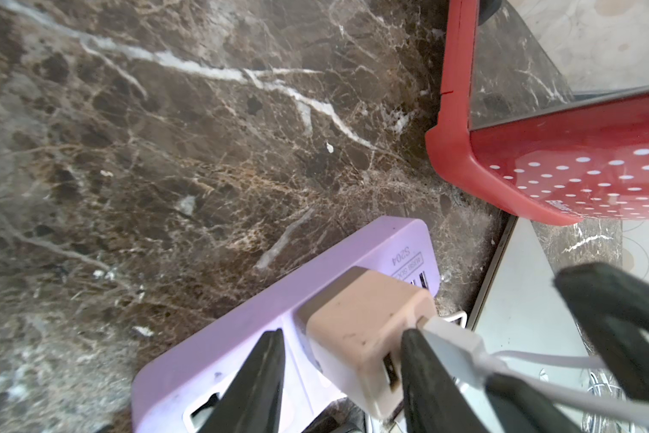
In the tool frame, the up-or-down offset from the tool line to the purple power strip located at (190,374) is 0.015 meters down.
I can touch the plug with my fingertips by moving 0.005 meters right, 0.001 meters up and 0.008 meters forward.
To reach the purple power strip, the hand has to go left.
